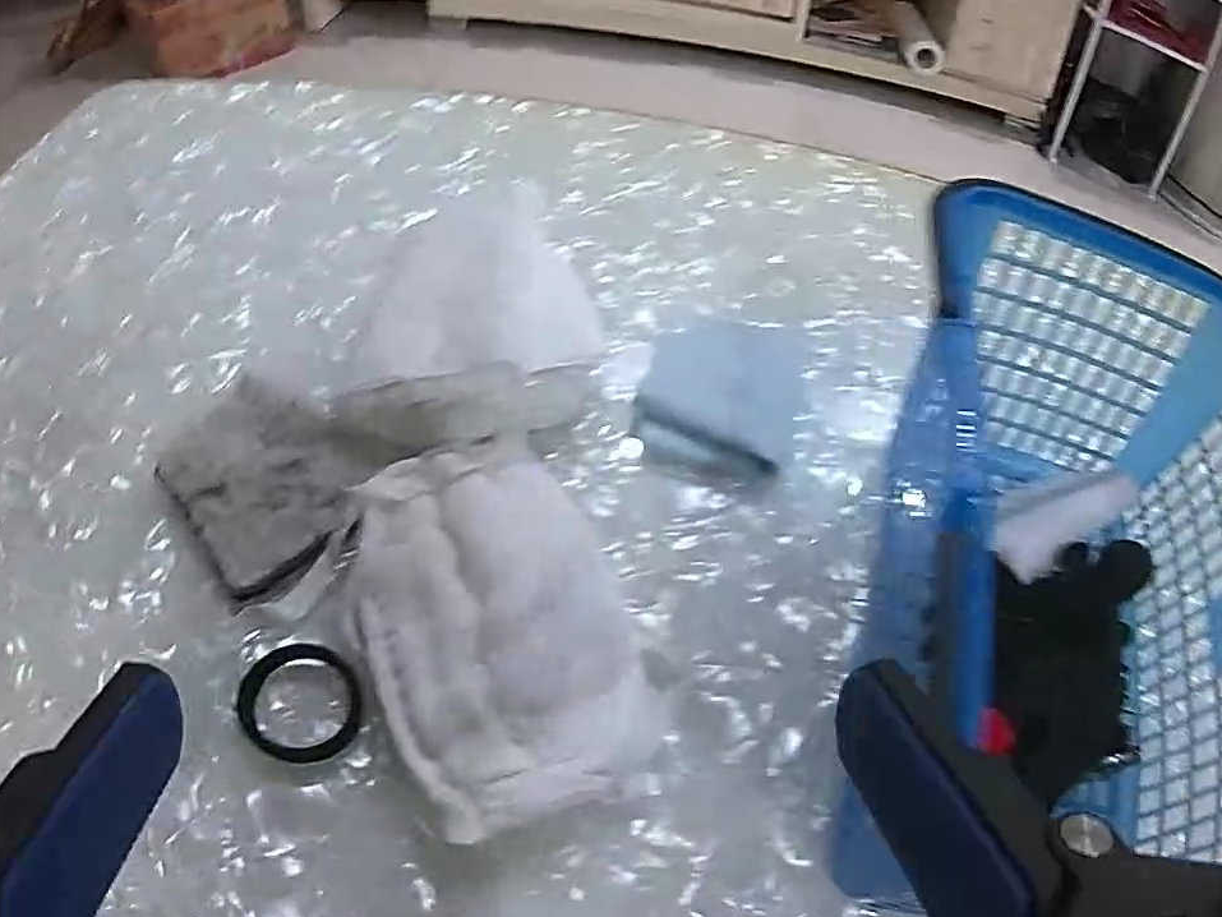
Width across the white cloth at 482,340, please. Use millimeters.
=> Looks like 104 mm.
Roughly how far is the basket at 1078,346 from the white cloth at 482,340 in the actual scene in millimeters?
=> Straight line: 258 mm.
